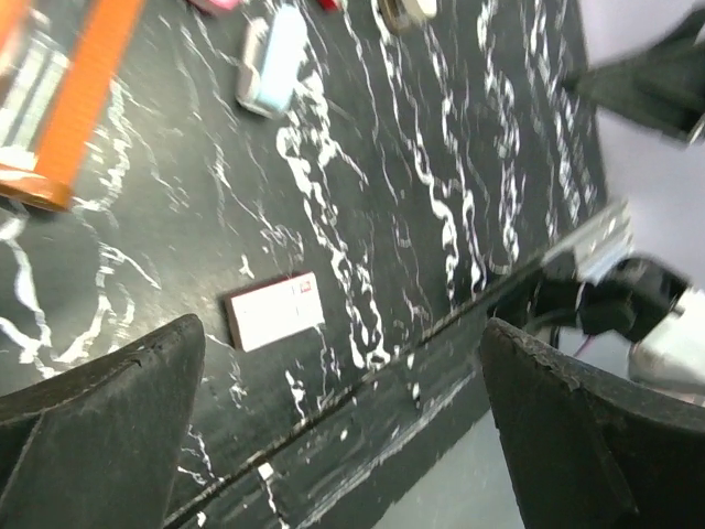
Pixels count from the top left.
(1) How far from the camera would you say the point at x=209, y=273 is?
Solution: Roughly 32.1 cm
(2) Estimate the true distance between the point at x=89, y=115 and the point at x=438, y=485.
Solution: Roughly 44.5 cm
(3) From where the camera is, is the point at x=647, y=32 the more distant one compared to the point at x=378, y=140?
Solution: Yes
(4) Need depth of the point at x=125, y=459 from the camera.
Solution: Roughly 9.6 cm
